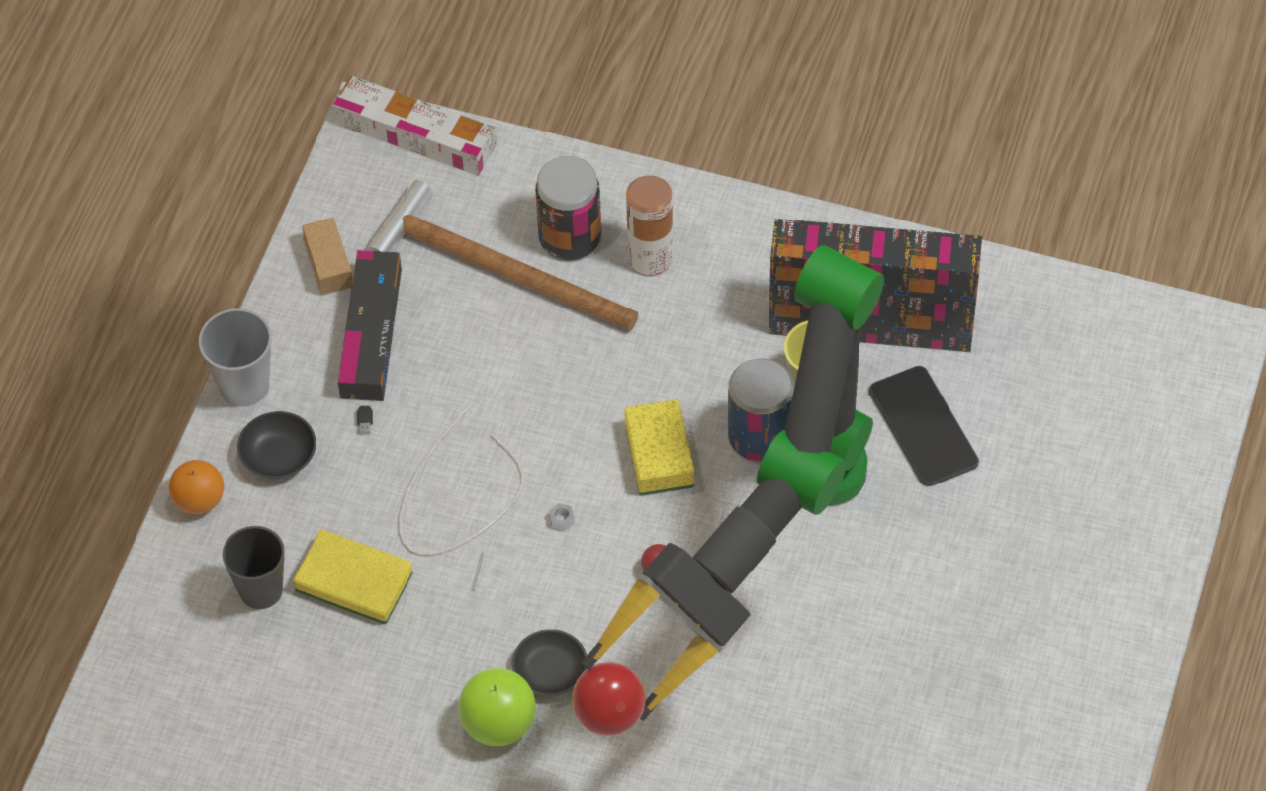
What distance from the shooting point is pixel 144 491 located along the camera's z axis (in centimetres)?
508.5

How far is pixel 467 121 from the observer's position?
4.423m

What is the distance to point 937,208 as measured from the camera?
5.319 metres

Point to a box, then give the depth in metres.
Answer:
(327, 256), 4.327 metres

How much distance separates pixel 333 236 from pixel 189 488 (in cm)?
38.5

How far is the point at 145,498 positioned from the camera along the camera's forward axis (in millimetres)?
5079

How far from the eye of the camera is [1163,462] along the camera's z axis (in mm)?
4195

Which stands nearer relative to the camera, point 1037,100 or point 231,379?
point 231,379

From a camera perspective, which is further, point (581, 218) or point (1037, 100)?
point (1037, 100)

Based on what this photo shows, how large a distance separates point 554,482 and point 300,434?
0.298 meters

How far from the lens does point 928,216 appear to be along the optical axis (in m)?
5.311

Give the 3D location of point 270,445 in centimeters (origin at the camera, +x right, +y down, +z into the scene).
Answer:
(-41.4, 5.7, 422.3)

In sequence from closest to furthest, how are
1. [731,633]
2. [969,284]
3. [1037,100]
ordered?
[731,633]
[969,284]
[1037,100]

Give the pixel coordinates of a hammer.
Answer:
(491, 259)

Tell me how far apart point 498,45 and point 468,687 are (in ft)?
5.665

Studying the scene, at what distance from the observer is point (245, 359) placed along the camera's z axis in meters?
4.275

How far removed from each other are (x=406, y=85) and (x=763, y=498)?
1.768m

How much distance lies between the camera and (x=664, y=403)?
4.203 meters

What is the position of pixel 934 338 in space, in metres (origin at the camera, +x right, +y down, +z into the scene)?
(0.348, -0.066, 4.263)
